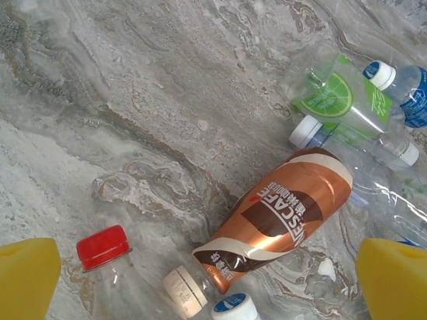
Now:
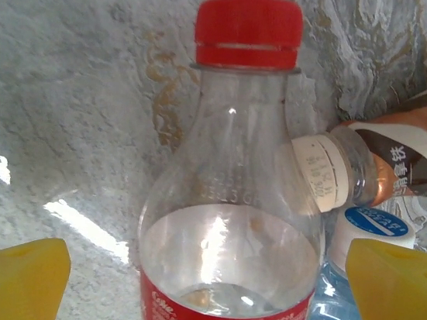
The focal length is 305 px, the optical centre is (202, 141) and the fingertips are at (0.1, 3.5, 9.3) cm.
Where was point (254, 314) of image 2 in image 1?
out of view
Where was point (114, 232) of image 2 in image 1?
out of view
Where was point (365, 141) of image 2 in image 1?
[197, 258]
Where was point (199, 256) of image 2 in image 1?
out of view
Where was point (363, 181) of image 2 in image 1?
[207, 281]
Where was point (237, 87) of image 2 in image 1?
[111, 269]
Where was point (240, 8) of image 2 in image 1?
[91, 241]
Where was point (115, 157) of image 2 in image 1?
out of view
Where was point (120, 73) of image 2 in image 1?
[56, 288]
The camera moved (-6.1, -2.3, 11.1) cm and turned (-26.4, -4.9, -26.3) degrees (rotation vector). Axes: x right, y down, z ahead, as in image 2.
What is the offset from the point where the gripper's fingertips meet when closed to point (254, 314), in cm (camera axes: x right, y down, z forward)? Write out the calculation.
In image 1: out of view, so can't triangulate
Estimated depth ~ 8.1 cm
Right of the camera = (x - centre x) * depth / focal length = (254 - 202) * 8.1 / 305 = 1.4 cm
Down from the camera = (y - centre y) * depth / focal length = (314 - 141) * 8.1 / 305 = 4.6 cm
From the fingertips = (right, down, depth) - fingertips = (1.4, 4.6, 8.1) - (0.1, 3.5, 9.3) = (1.3, 1.1, -1.2) cm
Would closing now pinch that exact spot? yes
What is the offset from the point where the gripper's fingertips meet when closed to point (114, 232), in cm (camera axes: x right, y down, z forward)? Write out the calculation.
In image 1: out of view, so can't triangulate
Estimated depth ~ 12.8 cm
Right of the camera = (x - centre x) * depth / focal length = (114 - 202) * 12.8 / 305 = -3.7 cm
Down from the camera = (y - centre y) * depth / focal length = (232 - 141) * 12.8 / 305 = 3.8 cm
From the fingertips = (right, down, depth) - fingertips = (-3.7, 3.8, 12.8) - (0.1, 3.5, 9.3) = (-3.8, 0.3, 3.5) cm
Would closing now pinch that exact spot? no
